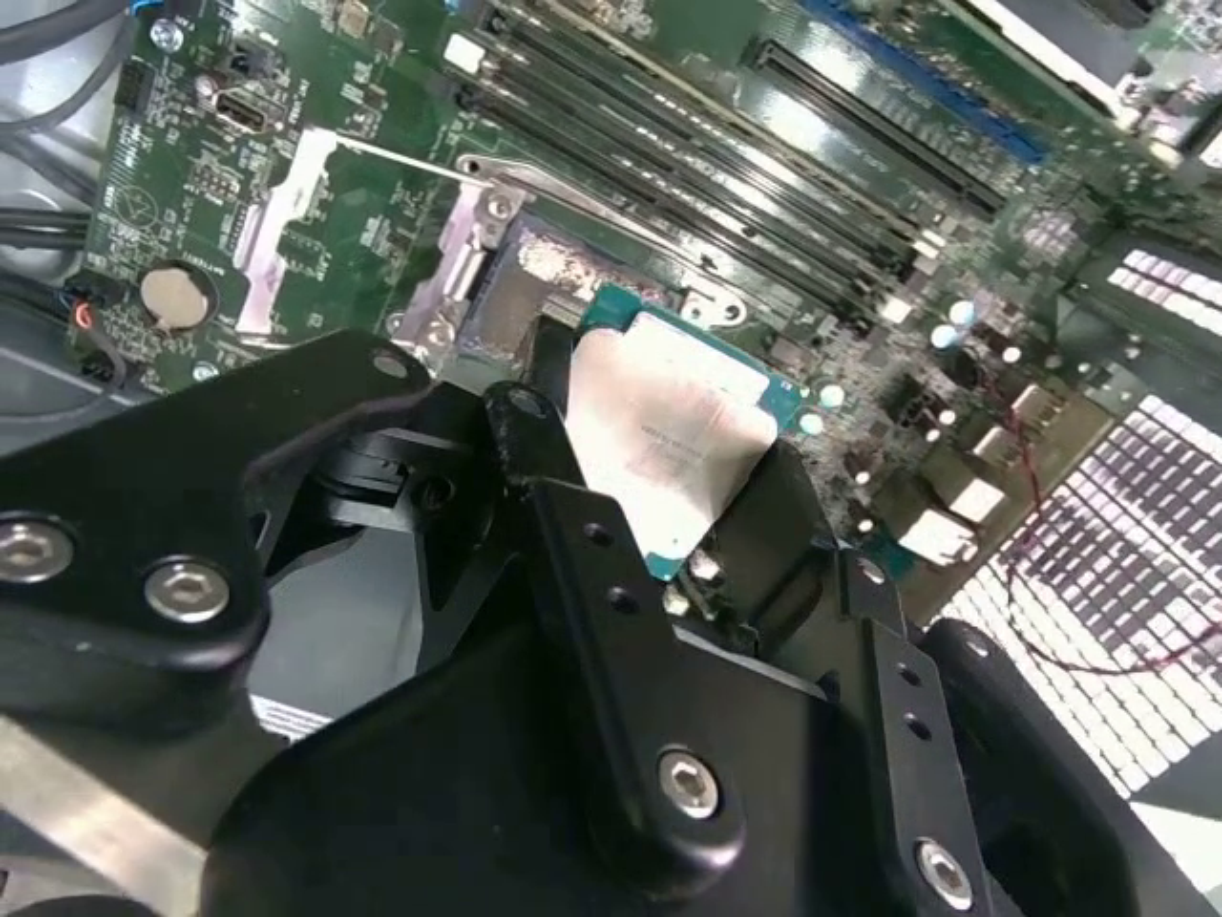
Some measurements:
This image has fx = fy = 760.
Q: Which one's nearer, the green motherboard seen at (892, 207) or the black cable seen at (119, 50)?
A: The black cable.
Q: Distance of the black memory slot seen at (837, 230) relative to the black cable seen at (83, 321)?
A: 23.4 cm.
